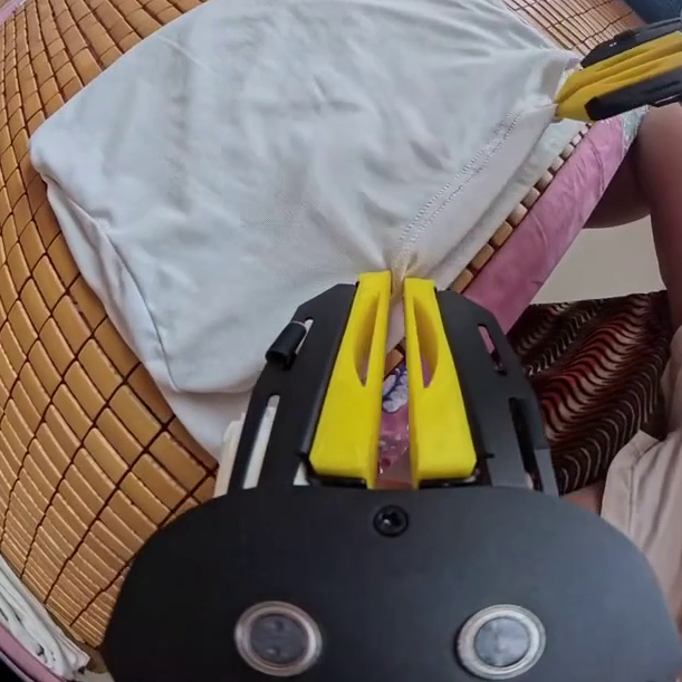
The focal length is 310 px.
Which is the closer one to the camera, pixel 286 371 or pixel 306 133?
pixel 286 371

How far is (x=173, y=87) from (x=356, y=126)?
16.1 centimetres

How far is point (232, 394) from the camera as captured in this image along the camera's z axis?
0.204 meters

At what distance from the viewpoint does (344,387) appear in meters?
0.082

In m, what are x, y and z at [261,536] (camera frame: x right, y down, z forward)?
(-0.016, 0.036, 0.053)

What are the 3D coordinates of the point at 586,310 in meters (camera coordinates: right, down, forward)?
(0.390, -0.031, 0.403)

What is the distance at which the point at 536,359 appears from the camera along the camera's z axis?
0.418 metres

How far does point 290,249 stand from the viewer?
20.0cm

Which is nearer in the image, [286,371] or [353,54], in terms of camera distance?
[286,371]

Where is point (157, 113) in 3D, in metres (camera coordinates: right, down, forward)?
(-0.156, -0.165, 0.186)

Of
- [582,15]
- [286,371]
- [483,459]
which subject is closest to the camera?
[483,459]

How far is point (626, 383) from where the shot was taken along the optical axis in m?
0.253

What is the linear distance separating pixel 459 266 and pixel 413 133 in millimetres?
108

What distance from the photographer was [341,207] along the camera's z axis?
19.9 cm

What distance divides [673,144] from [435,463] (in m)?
0.499

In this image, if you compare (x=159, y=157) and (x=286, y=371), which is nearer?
(x=286, y=371)

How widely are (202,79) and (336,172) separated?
14.6 centimetres

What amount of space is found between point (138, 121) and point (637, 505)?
500 millimetres

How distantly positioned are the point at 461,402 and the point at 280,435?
1.73 inches

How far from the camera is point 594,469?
0.760 feet

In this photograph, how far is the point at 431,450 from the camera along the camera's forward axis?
0.067 meters

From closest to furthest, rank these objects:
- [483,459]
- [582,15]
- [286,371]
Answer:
[483,459]
[286,371]
[582,15]

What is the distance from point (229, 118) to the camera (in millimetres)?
190
